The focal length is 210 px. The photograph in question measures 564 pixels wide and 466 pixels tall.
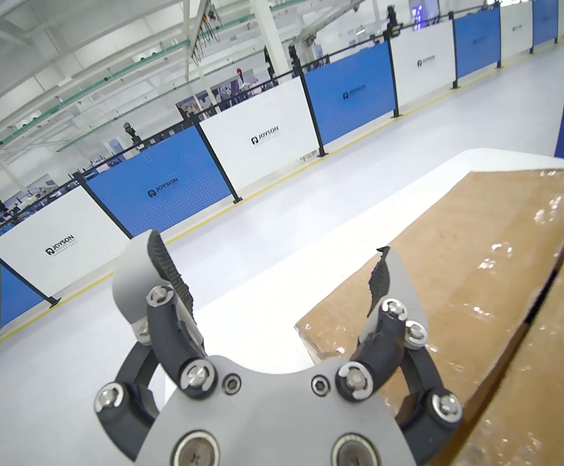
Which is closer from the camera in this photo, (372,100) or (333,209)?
(333,209)

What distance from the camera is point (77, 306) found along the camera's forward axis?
226.0cm

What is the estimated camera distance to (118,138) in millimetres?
6339

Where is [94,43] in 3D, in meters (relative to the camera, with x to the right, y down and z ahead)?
(-4.993, -5.441, 5.238)

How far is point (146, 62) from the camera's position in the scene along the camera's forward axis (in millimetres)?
5952

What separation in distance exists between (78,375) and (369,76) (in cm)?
462.6

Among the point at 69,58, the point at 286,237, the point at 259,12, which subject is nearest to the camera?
the point at 286,237

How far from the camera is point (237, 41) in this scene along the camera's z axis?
20.125 feet

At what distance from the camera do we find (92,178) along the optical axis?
227.7cm

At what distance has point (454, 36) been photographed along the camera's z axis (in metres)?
2.917

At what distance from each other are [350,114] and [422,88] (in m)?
1.412

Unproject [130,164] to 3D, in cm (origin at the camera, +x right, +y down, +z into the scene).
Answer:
(-164.8, -84.7, 235.7)

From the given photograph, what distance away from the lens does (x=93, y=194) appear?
233.8 centimetres

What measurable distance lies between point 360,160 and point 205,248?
205.7 cm

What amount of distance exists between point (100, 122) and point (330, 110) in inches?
277.18

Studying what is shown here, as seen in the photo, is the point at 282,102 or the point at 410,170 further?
the point at 282,102

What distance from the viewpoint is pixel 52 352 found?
69.49 inches

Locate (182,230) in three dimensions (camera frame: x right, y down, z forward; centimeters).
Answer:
(-122.7, -10.2, 281.5)

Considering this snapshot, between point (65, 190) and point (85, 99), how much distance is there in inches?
235.52

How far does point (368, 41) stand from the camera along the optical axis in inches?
107.57

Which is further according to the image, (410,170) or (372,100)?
(372,100)

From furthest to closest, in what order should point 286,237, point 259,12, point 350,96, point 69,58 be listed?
point 69,58, point 350,96, point 259,12, point 286,237

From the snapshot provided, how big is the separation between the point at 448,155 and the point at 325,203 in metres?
1.223
